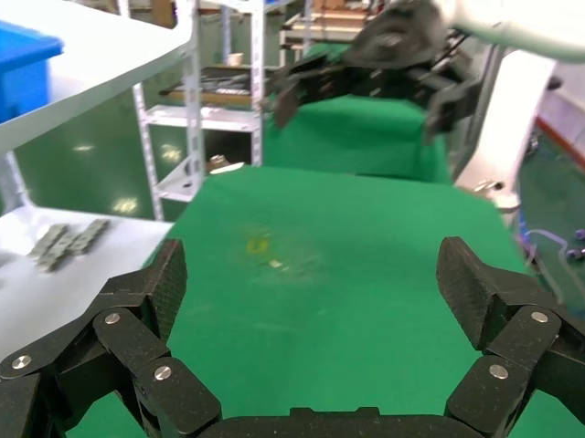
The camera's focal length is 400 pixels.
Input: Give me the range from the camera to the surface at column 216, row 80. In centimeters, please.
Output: 168.3 cm
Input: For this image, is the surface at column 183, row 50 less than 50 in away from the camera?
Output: Yep
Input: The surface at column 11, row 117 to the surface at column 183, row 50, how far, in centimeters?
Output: 35.8 cm
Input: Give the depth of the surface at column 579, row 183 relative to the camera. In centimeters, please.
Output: 289.6 cm
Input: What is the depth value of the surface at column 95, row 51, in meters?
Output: 0.553 m
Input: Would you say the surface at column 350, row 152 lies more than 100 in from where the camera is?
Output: Nope
